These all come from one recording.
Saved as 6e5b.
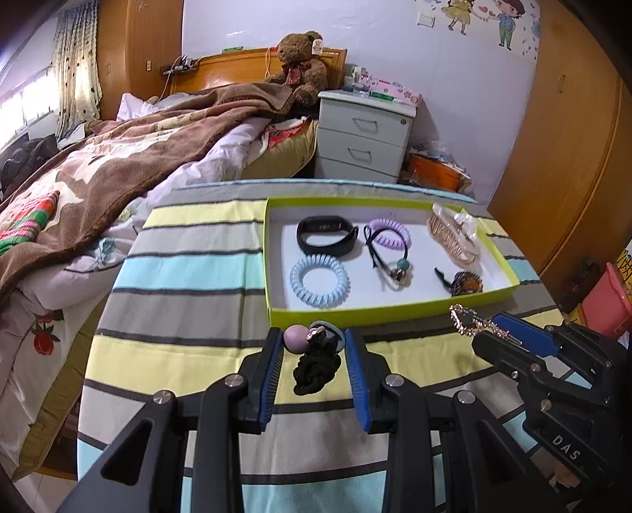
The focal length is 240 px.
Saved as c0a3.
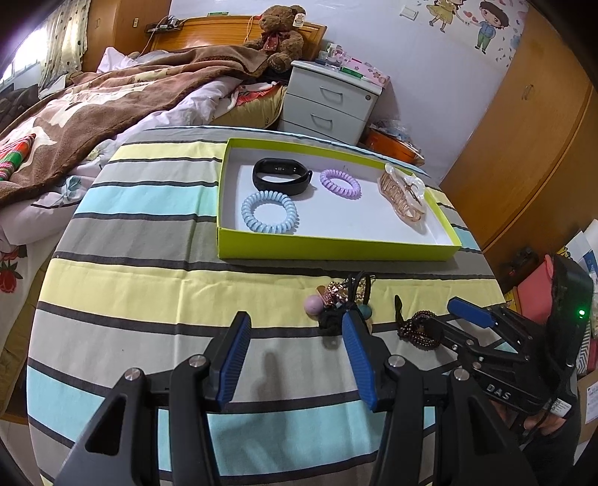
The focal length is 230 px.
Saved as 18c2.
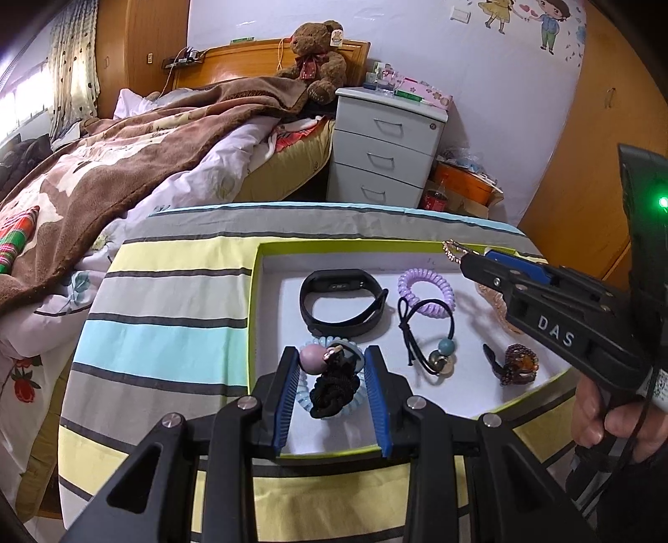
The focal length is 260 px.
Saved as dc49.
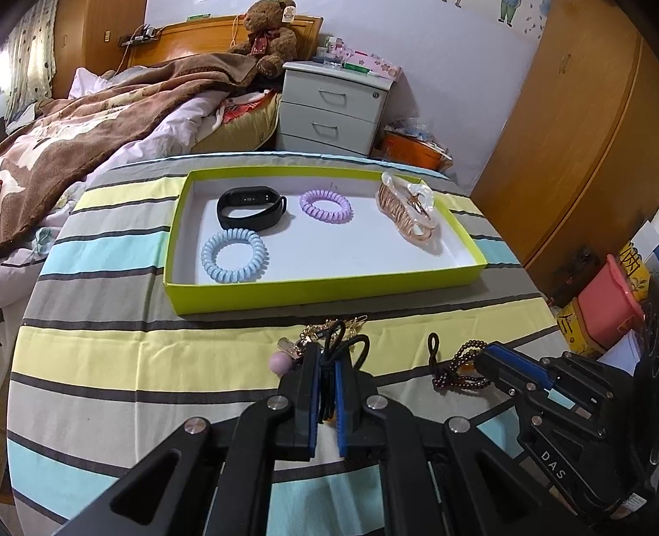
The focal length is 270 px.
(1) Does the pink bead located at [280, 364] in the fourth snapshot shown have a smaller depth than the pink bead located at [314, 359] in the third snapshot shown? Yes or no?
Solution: No
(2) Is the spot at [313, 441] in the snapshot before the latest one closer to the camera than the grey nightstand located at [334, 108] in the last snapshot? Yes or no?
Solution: Yes
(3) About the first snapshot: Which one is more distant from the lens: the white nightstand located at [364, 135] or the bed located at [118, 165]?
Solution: white nightstand
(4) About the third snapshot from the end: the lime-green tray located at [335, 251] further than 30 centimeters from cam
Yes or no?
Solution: No
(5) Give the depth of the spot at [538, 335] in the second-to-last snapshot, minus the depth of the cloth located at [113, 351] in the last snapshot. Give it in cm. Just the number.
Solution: -5.2
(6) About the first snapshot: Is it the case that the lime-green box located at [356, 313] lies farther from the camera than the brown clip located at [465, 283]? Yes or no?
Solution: No
